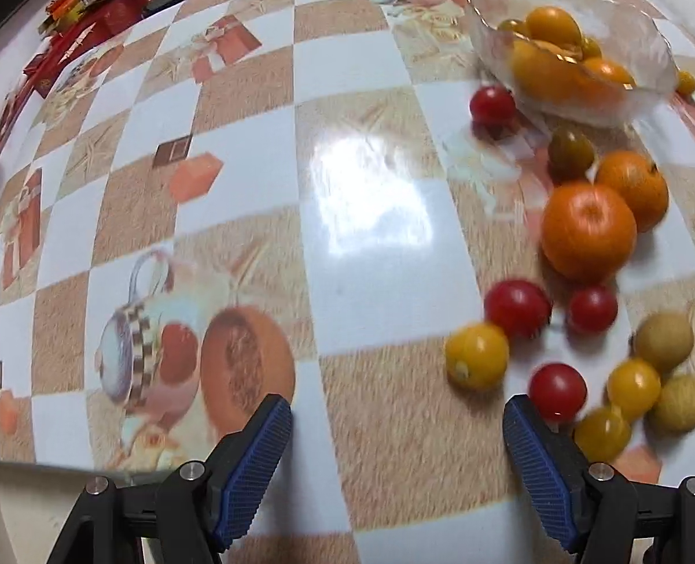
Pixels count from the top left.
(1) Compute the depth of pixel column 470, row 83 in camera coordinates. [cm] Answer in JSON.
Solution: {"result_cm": 16.6}
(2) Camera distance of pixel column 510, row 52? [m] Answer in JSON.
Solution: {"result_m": 0.123}
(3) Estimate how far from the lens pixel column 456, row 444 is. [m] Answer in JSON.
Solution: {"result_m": 0.110}
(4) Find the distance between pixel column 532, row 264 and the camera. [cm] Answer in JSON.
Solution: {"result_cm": 12.8}
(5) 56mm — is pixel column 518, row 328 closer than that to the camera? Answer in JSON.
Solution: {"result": false}
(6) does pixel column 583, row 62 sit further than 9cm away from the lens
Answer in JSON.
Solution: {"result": true}
